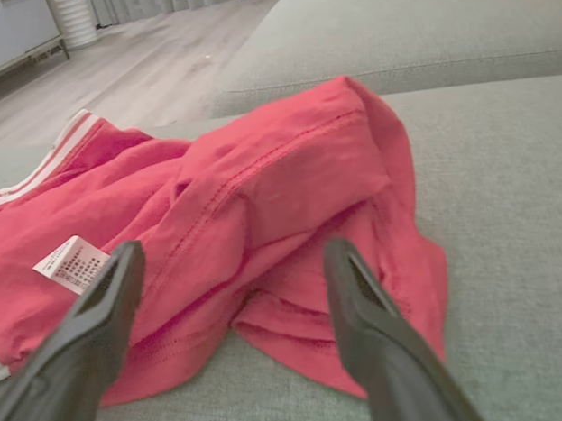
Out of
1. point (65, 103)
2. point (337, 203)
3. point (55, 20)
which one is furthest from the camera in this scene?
point (55, 20)

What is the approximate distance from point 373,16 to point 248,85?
0.221 metres

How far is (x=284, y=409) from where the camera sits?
0.170 m

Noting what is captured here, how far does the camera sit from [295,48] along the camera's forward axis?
0.673m

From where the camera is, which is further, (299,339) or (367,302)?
(299,339)

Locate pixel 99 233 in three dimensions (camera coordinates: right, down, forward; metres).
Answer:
(-0.104, 0.013, 0.244)

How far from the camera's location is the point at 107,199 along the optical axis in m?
0.250

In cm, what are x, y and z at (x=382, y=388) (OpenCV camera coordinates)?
(1.7, 2.9, 7.5)

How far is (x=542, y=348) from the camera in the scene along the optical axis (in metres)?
0.175

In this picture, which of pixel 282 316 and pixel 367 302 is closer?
pixel 367 302

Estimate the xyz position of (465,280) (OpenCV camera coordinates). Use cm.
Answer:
(8.1, 3.1, 20.5)

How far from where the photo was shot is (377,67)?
0.600 m

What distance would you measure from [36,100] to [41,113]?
292 mm

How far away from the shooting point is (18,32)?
2.476m

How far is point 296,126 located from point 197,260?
68mm

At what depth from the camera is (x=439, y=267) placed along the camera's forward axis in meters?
0.196

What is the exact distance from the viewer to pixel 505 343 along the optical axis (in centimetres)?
18.0

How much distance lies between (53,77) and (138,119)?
131.4 cm

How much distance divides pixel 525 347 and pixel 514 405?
25 mm

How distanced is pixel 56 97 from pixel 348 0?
1822 mm

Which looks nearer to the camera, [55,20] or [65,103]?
[65,103]

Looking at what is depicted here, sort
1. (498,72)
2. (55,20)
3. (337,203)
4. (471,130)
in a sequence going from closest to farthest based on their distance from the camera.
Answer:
(337,203) → (471,130) → (498,72) → (55,20)

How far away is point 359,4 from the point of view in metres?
0.761
